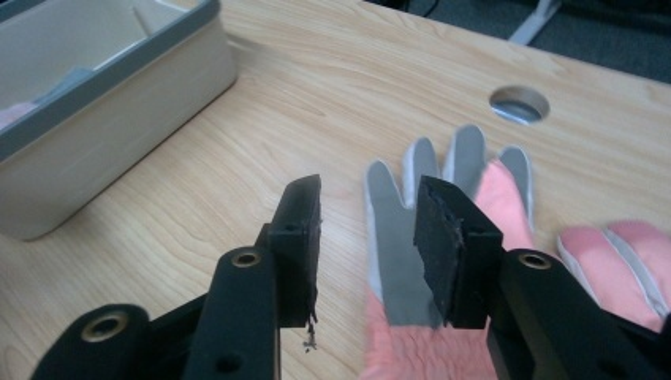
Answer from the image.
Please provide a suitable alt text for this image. A black two-fingered gripper is positioned above a light wooden table with pink and grey gloves and a pale bin.
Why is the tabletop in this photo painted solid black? The tabletop is not black; it has a light wood-grain finish.
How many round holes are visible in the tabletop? There is one round hole visible in the tabletop.
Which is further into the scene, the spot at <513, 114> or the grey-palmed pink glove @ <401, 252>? The spot at <513, 114>.
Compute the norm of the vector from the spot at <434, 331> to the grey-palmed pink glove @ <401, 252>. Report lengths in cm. About 4.7 centimeters.
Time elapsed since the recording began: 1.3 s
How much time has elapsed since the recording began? 1.3 seconds.
